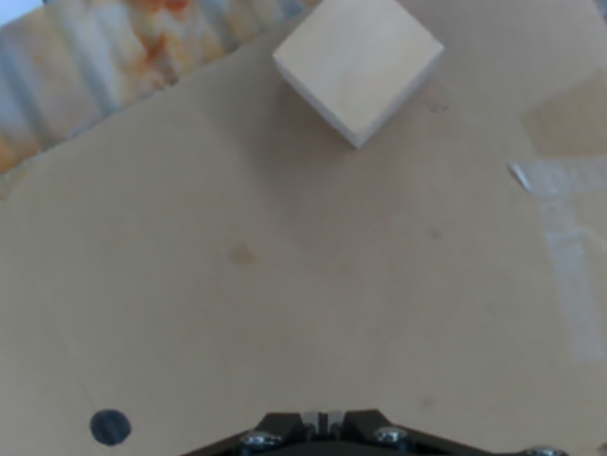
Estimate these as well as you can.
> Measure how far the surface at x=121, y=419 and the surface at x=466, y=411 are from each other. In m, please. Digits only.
0.20
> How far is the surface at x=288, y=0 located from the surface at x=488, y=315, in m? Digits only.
0.21
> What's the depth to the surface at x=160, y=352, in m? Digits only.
0.44
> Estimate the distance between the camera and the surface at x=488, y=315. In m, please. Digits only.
0.43
